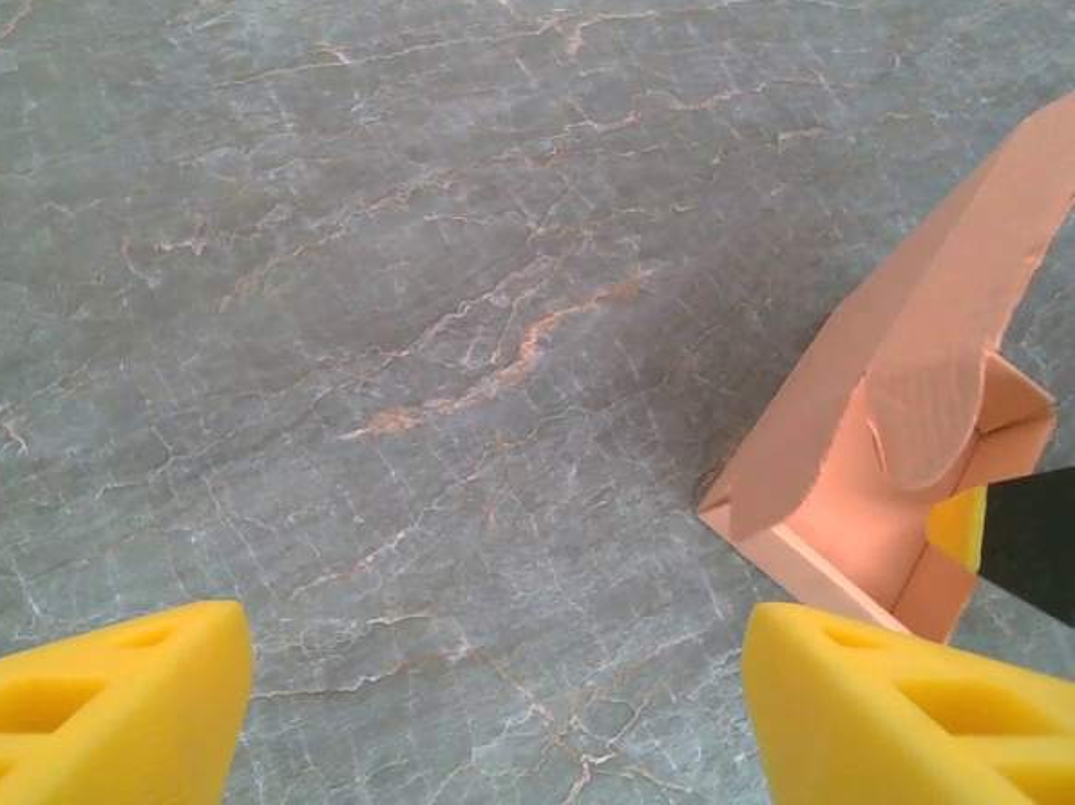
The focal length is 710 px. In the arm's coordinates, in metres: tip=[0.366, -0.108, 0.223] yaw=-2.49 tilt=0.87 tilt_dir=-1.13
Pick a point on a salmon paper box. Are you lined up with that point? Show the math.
Salmon paper box: at (903, 411)
Going straight down, the gripper lands at: (380, 655)
Error right in the image ~ 0.149 m
Error up in the image ~ 0.068 m
Image right, in the arm's axes = (cos(yaw), sin(yaw)) = (cos(-2.49), sin(-2.49)) = (-0.795, -0.606)
Image up, in the arm's axes = (-sin(yaw), cos(yaw)) = (0.606, -0.795)
Move = error right * image right + error up * image up = 0.149 * (-0.795, -0.606) + 0.068 * (0.606, -0.795) = (-0.077, -0.144) m
Goal = tip + move = (0.366, -0.108) + (-0.077, -0.144) = (0.289, -0.252) m
Length of the move = sqrt((-0.077)**2 + (-0.144)**2) = 0.163 m
Lined up (within 0.02 m)? 0.163 >= 0.02, so no
